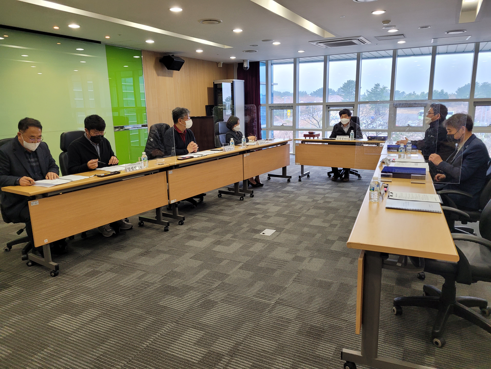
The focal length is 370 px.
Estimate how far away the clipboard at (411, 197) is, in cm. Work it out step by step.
Edge pixels: (388, 194), (440, 198)
Physical size ~ 34.1 cm
Size in pixels = sqrt((440 - 388)**2 + (198 - 194)**2) = 52 px
Depth = focal length * physical size / size in pixels = 370 * 34.1 / 52 = 242.6 cm
